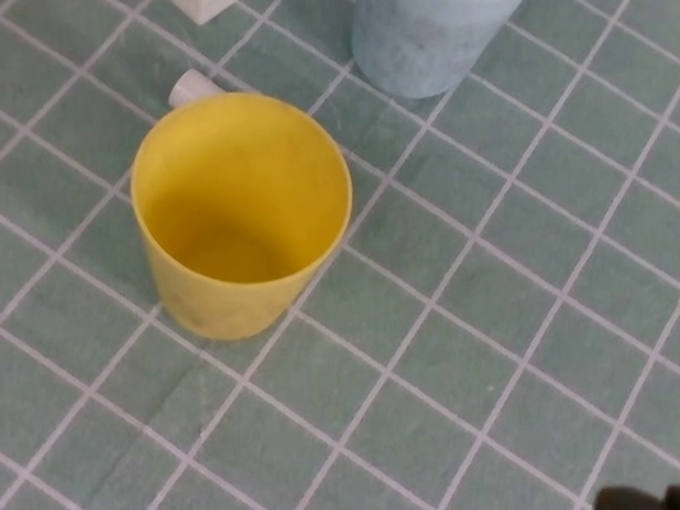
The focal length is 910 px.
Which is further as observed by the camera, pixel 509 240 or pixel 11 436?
pixel 509 240

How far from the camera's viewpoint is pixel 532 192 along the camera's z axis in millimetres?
462

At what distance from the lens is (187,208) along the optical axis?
1.283 feet

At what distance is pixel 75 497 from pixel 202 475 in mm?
51

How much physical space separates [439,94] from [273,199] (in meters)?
0.129

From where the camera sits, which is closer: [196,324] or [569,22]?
[196,324]

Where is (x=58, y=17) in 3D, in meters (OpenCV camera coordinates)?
(-0.135, -0.114, 0.440)

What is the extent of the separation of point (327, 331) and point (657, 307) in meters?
0.164

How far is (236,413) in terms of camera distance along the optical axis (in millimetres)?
380

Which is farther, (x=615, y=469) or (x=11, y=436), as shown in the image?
(x=615, y=469)

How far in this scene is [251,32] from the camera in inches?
18.19

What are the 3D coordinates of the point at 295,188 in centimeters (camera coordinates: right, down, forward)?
(-1.8, -2.7, 37.3)

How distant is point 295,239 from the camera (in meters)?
0.392

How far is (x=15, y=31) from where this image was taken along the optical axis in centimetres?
43.2

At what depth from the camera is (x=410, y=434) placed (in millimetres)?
395

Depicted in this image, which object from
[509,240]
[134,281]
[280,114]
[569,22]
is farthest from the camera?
[569,22]

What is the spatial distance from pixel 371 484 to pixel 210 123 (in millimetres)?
162

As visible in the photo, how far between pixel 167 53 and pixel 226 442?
193 millimetres

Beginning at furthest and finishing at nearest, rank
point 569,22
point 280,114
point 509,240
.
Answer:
1. point 569,22
2. point 509,240
3. point 280,114

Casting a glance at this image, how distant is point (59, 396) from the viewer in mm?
367

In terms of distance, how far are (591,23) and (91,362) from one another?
12.78 inches

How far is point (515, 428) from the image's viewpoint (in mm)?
408

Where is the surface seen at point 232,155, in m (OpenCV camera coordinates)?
(-0.043, -0.040, 0.370)
